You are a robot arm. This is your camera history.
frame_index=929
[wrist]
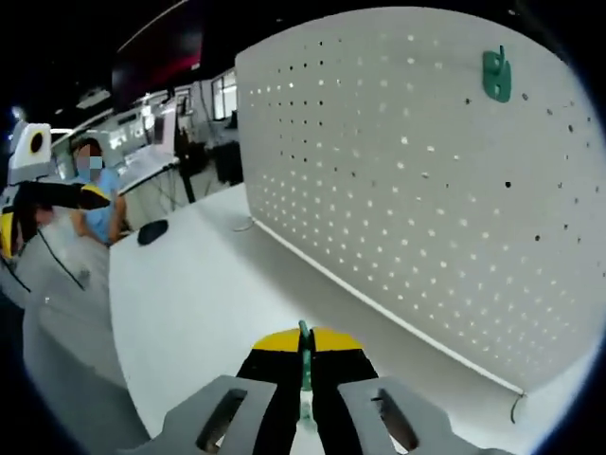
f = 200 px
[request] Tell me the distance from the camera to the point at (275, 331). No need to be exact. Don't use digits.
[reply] twenty-five centimetres
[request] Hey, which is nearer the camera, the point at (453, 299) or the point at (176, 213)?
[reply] the point at (453, 299)
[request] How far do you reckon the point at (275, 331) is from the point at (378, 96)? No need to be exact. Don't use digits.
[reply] thirty centimetres
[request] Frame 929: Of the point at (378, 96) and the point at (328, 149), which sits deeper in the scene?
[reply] the point at (328, 149)
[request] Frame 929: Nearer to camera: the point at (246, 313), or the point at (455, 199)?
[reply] the point at (455, 199)
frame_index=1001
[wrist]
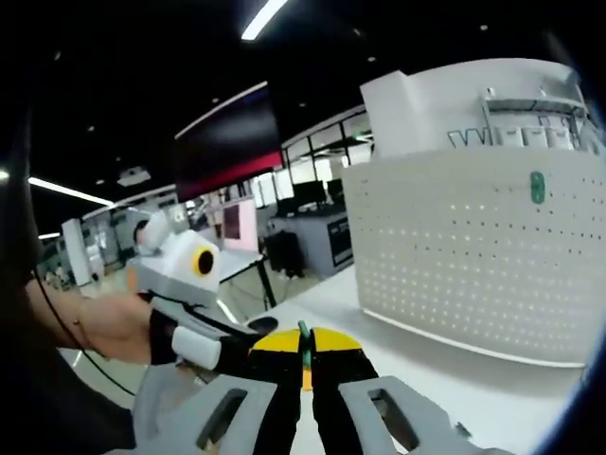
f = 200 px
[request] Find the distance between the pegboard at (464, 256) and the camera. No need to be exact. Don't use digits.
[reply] twenty-six centimetres
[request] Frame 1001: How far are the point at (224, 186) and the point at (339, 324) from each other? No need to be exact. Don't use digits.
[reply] sixty-four centimetres
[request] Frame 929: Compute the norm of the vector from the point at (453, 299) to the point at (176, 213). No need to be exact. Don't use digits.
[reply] sixty-six centimetres
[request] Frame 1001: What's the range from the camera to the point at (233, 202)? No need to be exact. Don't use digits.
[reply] eighty-nine centimetres
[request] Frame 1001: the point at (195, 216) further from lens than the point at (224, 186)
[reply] yes
